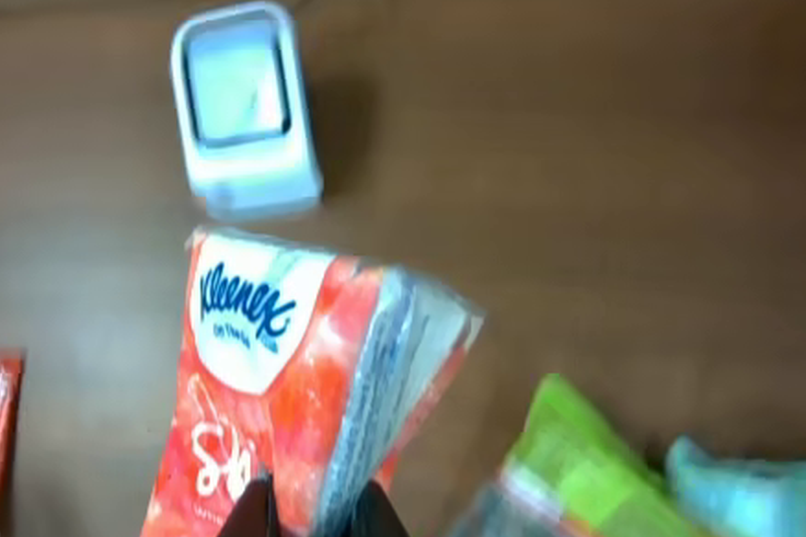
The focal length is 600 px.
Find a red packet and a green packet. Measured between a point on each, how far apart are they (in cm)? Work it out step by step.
Red packet: pixel (2, 377), depth ≈ 48.3 cm
Green packet: pixel (608, 491), depth ≈ 34.0 cm
Difference in the image plane ≈ 42.5 cm
Depth difference = 48.3 - 34.0 = 14.3 cm
Straight-line distance = √(difference in the image plane² + depth difference²) = √(42.5² + 14.3²) = 44.8 cm
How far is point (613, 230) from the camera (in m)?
0.415
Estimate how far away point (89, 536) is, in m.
0.443
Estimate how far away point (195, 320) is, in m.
0.115
